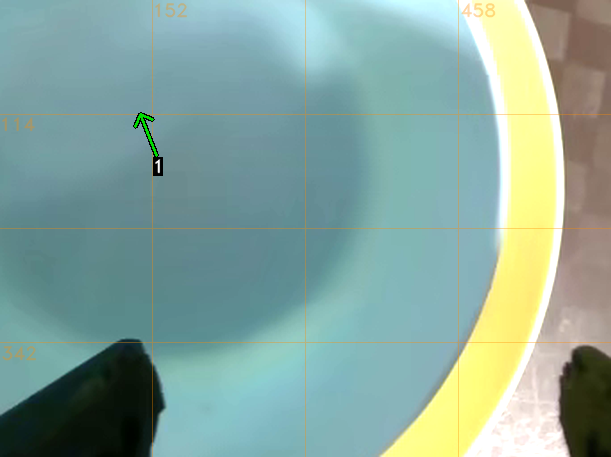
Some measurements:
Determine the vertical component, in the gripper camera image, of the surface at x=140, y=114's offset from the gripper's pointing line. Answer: up 23 millimeters
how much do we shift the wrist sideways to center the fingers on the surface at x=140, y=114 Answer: left 51 millimeters
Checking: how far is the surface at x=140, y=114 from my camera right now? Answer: 137 millimeters
